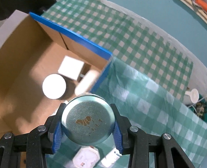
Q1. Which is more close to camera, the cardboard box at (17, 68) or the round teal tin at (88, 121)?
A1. round teal tin

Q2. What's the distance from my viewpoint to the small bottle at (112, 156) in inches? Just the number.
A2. 9

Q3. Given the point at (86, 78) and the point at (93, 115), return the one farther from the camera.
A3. point at (86, 78)

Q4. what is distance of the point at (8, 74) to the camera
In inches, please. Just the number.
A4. 9

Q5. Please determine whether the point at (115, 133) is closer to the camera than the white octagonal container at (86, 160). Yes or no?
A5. yes

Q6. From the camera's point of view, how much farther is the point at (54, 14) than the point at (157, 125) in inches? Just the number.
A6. 17

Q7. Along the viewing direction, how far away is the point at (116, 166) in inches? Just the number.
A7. 10

